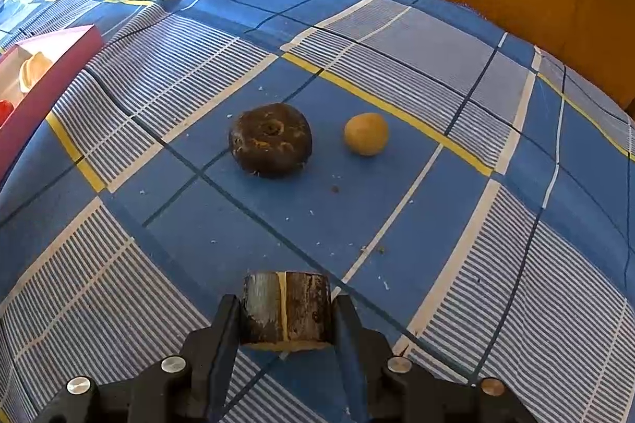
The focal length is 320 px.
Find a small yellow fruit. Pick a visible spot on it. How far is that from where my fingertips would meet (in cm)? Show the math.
Where the fingertips would meet: pixel (288, 306), depth ~ 12.9 cm
Small yellow fruit: pixel (366, 134), depth ~ 16.3 cm
Forward = object depth - fingertip depth = 16.3 - 12.9 = 3.4 cm
Right of the fingertips ~ 4.1 cm
Down from the fingertips ~ -8.1 cm
Straight-line distance = sqrt(forward**2 + right**2 + down**2) = sqrt(3.4**2 + 4.1**2 + (-8.1)**2) = 9.7 cm
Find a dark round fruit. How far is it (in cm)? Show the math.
Location: (270, 140)
Edge pixels: (230, 150), (311, 132)
Size in the image = sqrt((311 - 230)**2 + (150 - 132)**2) = 83 px
True size ~ 4.2 cm
Depth = focal length * true size / size in the image = 320 * 4.2 / 83 = 16.2 cm
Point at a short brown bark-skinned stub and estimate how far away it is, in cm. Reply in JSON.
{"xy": [285, 308], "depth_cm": 10.6}
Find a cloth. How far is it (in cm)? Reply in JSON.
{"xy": [449, 219], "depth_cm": 15.4}
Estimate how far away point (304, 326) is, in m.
0.105
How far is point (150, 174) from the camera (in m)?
0.174
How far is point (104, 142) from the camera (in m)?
0.188
